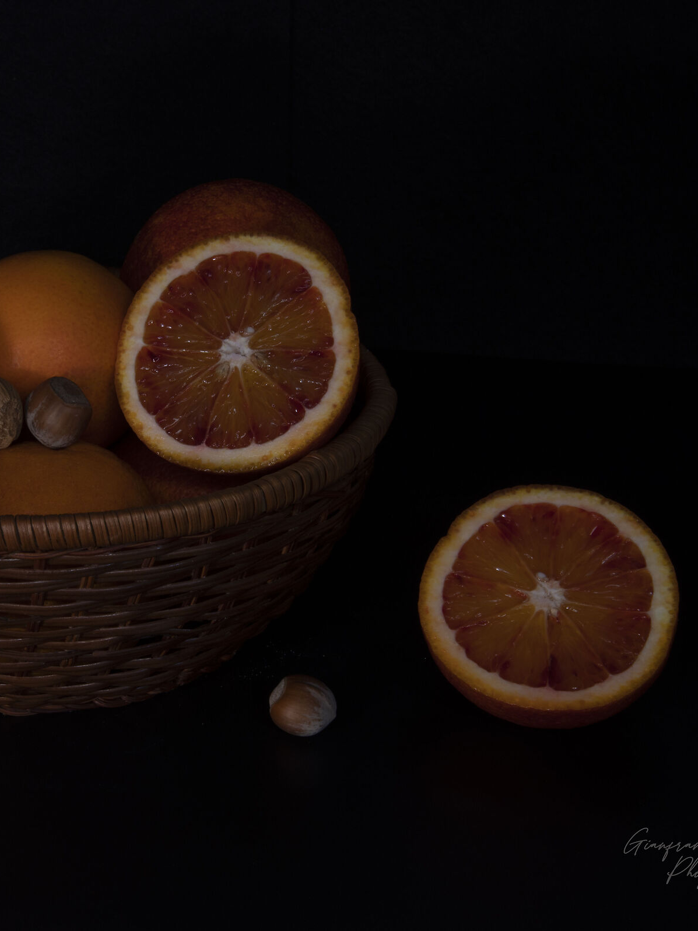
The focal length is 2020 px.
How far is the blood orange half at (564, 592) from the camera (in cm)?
62.6
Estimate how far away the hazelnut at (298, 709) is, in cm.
60.8
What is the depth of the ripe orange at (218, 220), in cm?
67.2
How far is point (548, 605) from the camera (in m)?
0.61
